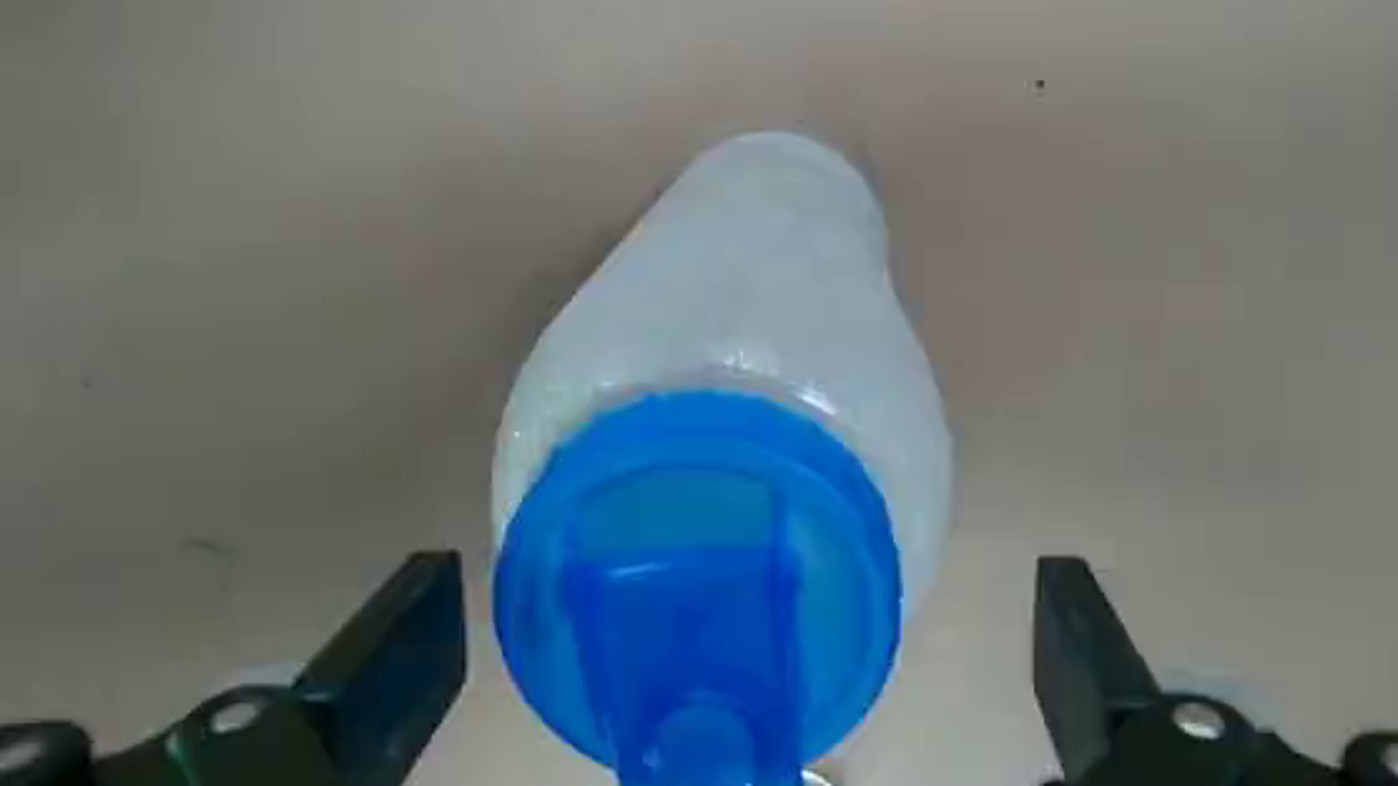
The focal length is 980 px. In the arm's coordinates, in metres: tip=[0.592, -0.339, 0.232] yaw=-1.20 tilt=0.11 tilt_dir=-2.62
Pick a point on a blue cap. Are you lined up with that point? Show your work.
Blue cap: at (699, 616)
Spot straight below the gripper: (755, 570)
Error right in the image ≈ -0.007 m
Error up in the image ≈ 0.008 m (measured in the arm's xy plane; from this camera angle, the point appears below the landing spot)
Image right, in the arm's axes = (cos(yaw), sin(yaw)) = (cos(-1.20), sin(-1.20)) = (0.362, -0.932)
Image up, in the arm's axes = (-sin(yaw), cos(yaw)) = (0.932, 0.362)
Move = error right × image right + error up × image up = -0.007 × (0.362, -0.932) + 0.008 × (0.932, 0.362) = (0.005, 0.009) m
Goal = tip + move = (0.592, -0.339) + (0.005, 0.009) = (0.597, -0.330) m
Length of the move = √(0.005² + 0.009²) = 0.010 m
Lined up (within 0.02 m)? 0.010 < 0.02, so yes
